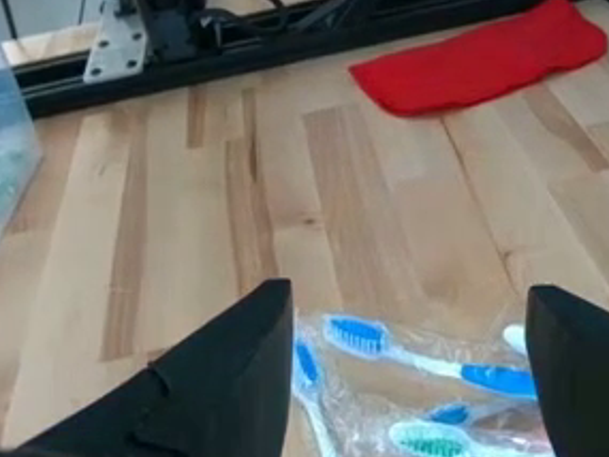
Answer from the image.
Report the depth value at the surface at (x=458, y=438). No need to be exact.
11 inches.
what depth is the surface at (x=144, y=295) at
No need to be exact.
16 inches.
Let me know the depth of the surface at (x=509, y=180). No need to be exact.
16 inches.
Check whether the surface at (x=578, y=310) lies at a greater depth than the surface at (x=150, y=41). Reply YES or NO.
NO.
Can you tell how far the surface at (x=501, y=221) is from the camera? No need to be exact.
15 inches.
